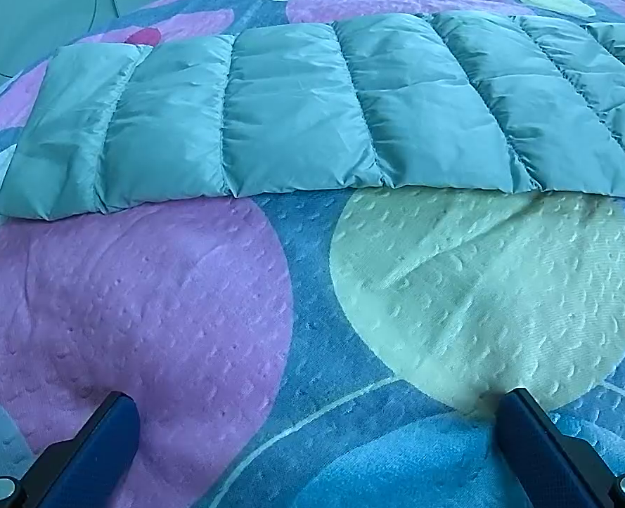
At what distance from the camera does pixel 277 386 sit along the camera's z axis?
10.6 centimetres

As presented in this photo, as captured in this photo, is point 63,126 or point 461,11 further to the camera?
point 461,11

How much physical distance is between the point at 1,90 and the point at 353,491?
1.163 ft

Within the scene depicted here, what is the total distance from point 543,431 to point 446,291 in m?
0.05

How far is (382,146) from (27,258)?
139 mm

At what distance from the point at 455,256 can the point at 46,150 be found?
6.72 inches

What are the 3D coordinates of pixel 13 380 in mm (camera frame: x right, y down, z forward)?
(-95, 39, 110)

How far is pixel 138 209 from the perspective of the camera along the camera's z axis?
15.1cm

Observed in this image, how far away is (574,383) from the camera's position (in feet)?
0.32

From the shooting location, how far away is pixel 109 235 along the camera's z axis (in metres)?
0.14

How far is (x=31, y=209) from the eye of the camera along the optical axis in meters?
0.15

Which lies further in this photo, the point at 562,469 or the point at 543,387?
the point at 543,387

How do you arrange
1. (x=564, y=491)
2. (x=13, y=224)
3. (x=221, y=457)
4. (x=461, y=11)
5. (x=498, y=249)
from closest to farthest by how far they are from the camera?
(x=564, y=491) → (x=221, y=457) → (x=498, y=249) → (x=13, y=224) → (x=461, y=11)

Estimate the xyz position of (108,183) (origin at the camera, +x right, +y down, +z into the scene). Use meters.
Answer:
(-0.077, -0.028, 0.151)

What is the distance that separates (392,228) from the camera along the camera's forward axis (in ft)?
0.44

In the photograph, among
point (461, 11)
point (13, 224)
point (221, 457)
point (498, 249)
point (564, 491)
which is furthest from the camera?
point (461, 11)

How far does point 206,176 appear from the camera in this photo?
146 millimetres

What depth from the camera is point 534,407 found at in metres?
0.09

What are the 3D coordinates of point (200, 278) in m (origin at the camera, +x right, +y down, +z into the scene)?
(-0.034, 0.007, 0.129)

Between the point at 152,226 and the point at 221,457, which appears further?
the point at 152,226

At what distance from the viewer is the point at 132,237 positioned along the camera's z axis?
0.467 feet

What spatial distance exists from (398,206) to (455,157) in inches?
1.05

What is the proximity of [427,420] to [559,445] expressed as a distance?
0.03 meters
